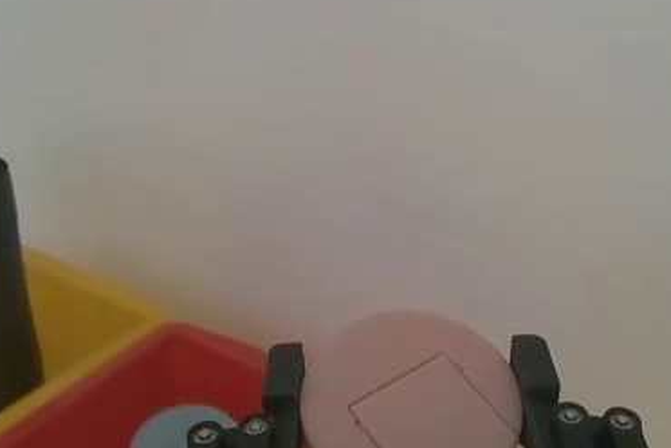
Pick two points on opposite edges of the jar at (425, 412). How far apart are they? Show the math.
Real size ≈ 4.7 cm
Opposite edges: (304, 423), (520, 404)
Apparent size = √((520 − 304)² + (423 − 404)²) = 217 px
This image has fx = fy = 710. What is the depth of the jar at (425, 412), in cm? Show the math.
Depth = focal length × real size / apparent size = 710 × 4.7 / 217 = 15.4 cm
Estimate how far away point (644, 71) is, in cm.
27.4
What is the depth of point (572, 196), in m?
0.315
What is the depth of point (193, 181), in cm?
44.4
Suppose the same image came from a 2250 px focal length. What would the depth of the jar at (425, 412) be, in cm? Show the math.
Depth = focal length × real size / apparent size = 2250 × 4.7 / 217 = 48.7 cm
